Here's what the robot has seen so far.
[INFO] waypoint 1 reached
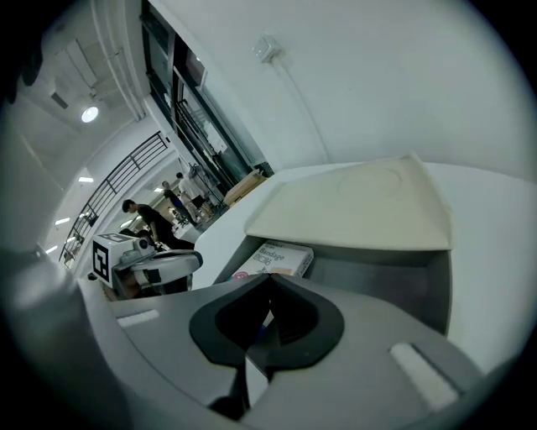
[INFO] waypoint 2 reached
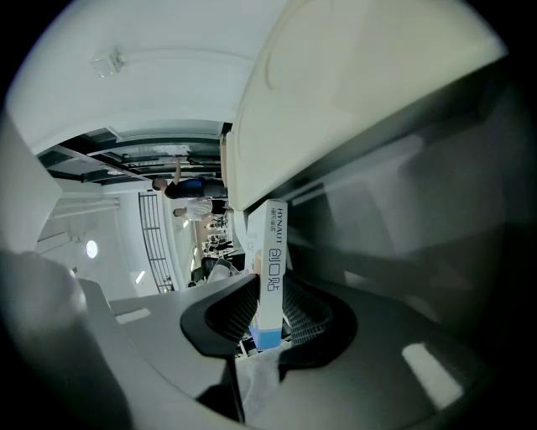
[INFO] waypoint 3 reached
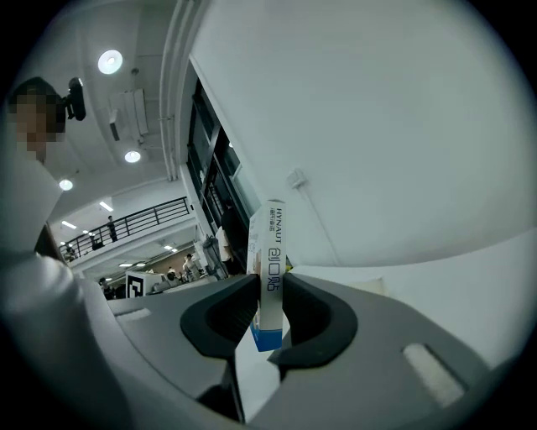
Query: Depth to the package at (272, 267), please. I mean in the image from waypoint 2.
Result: 101 mm
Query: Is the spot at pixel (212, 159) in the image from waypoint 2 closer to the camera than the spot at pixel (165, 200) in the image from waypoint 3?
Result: yes
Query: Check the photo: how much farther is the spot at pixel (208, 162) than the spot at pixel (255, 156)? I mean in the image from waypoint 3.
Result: 1415 mm
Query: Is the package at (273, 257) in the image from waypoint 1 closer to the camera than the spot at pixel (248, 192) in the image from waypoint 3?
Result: yes
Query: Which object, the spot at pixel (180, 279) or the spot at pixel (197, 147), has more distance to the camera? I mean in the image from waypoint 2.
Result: the spot at pixel (180, 279)
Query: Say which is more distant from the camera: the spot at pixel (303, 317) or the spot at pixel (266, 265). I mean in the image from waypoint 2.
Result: the spot at pixel (266, 265)
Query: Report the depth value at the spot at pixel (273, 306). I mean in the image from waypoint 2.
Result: 97 mm
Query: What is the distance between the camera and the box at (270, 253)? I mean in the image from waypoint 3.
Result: 102 mm
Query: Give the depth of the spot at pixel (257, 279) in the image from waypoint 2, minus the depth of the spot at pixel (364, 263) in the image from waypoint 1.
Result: -24 mm
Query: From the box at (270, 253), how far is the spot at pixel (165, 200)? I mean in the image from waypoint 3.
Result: 6102 mm
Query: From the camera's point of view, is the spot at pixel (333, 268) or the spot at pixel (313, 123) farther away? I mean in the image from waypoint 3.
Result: the spot at pixel (333, 268)
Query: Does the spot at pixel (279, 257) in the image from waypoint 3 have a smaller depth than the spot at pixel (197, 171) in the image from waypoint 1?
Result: yes
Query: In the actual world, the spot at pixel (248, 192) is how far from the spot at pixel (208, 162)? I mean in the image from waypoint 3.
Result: 1256 mm
